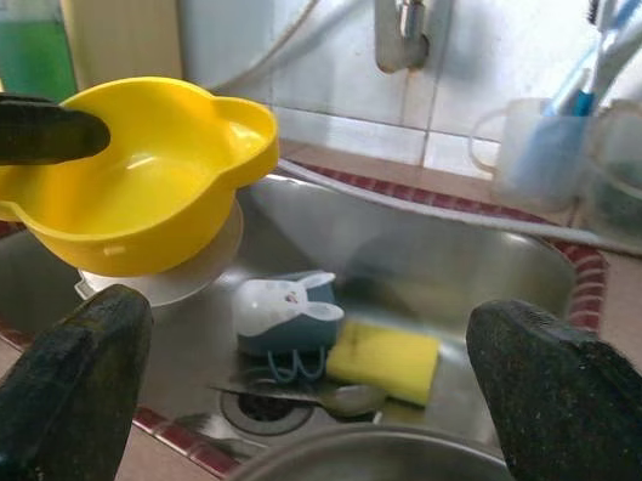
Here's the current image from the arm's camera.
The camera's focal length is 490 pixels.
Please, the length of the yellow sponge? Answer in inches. around 3.7 in
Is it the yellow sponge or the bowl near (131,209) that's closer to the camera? the bowl
